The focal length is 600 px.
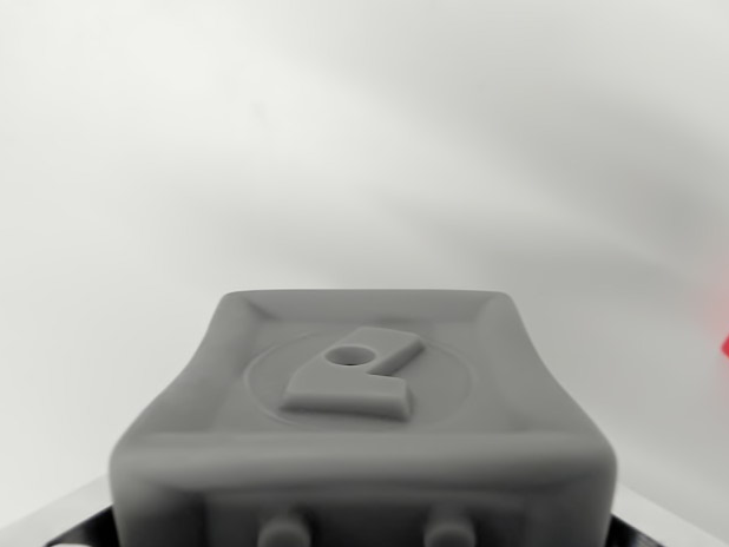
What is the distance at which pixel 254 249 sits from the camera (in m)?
0.239

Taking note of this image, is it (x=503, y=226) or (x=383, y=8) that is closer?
(x=383, y=8)

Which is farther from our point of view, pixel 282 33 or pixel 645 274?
pixel 645 274

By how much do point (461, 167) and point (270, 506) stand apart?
6.98 inches

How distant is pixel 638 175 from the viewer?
228 millimetres

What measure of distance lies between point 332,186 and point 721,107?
0.147 m

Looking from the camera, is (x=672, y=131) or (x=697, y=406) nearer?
(x=672, y=131)

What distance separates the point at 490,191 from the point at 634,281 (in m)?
0.070

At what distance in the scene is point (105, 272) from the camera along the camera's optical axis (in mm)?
244

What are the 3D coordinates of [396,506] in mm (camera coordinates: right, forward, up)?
(4, 73, -29)

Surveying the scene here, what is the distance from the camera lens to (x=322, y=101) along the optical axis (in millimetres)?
223

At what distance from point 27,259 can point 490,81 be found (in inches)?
7.63

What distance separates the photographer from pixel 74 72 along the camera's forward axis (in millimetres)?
223

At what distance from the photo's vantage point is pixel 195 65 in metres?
0.221

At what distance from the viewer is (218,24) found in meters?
0.217

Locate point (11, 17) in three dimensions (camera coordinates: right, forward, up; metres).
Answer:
(-0.128, 0.219, 0.093)

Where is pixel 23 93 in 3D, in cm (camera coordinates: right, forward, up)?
(-12.7, 22.6, 6.7)

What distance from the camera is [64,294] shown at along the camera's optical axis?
247 mm

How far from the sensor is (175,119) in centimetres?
22.7

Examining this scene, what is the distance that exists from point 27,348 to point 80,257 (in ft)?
0.157

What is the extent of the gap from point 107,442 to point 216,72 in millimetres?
165
